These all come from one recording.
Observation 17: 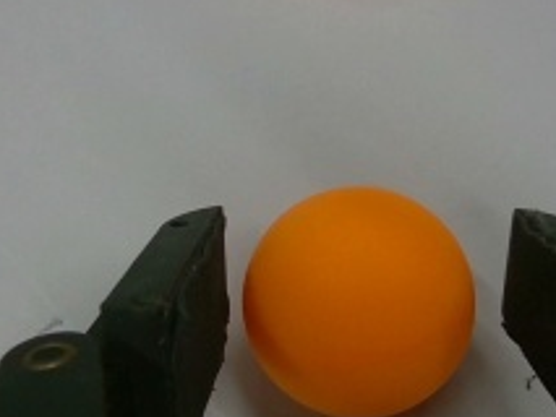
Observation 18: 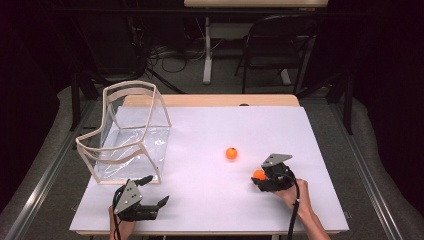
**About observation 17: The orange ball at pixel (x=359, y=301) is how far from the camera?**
Approximately 0.085 m

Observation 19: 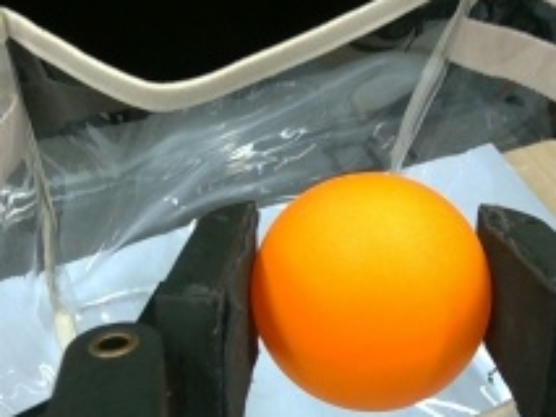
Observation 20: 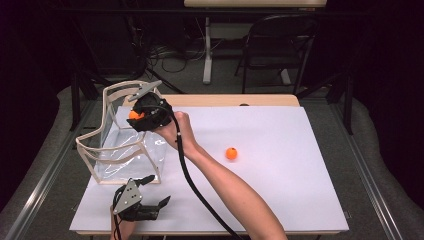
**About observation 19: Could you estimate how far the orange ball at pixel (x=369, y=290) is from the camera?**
Approximately 0.082 m

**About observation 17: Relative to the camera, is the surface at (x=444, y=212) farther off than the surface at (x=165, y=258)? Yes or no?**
Yes

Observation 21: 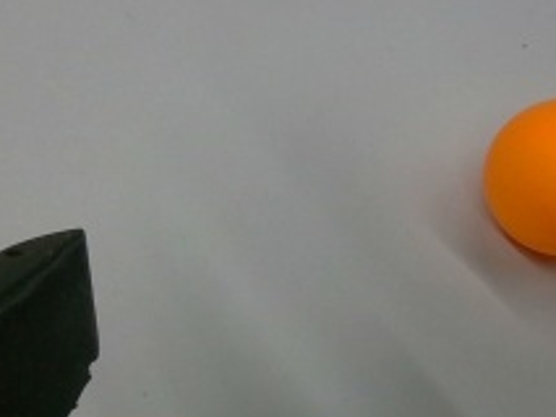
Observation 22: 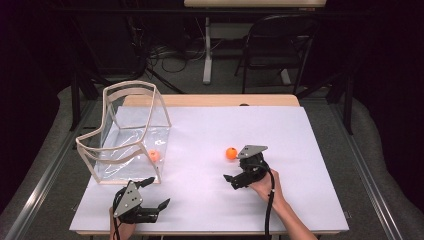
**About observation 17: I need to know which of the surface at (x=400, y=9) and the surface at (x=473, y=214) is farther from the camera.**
The surface at (x=400, y=9)

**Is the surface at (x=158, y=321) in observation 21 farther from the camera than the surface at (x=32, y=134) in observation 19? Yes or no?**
No

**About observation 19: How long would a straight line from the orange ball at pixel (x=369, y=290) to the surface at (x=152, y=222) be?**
Approximately 0.261 m

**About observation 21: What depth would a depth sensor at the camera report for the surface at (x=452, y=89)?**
Approximately 0.179 m

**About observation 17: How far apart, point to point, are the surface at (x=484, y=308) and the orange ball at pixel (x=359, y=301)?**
Approximately 0.044 m

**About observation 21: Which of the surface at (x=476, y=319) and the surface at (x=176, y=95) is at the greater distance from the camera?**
The surface at (x=176, y=95)

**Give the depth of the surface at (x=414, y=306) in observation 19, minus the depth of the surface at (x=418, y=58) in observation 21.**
-0.105 m

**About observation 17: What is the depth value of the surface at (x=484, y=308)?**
Approximately 0.115 m

